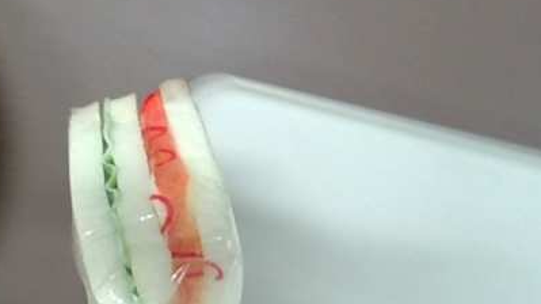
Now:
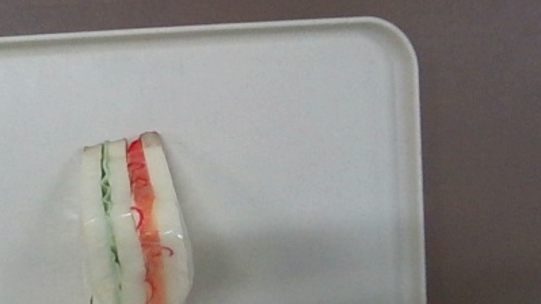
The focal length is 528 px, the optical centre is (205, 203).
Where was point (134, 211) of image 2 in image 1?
moved
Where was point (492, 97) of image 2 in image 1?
out of view
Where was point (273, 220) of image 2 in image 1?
out of view
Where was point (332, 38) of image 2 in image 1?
out of view
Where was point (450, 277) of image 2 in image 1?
out of view
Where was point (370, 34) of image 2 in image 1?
out of view
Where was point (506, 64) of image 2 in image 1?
out of view
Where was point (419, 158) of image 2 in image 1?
out of view
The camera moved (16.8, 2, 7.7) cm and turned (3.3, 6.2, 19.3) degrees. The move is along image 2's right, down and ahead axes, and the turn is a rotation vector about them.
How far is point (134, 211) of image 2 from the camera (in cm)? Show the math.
In image 1: it moved, so can't triangulate
Depth ≈ 28.1 cm
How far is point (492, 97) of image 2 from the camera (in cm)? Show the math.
In image 1: out of view, so can't triangulate
Depth ≈ 34.0 cm
